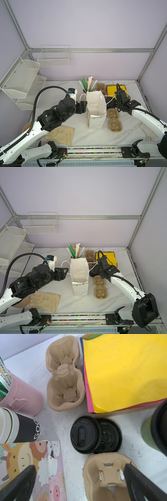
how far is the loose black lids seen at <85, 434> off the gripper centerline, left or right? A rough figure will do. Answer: right by 14 mm
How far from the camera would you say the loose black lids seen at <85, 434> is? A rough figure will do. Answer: 226 mm
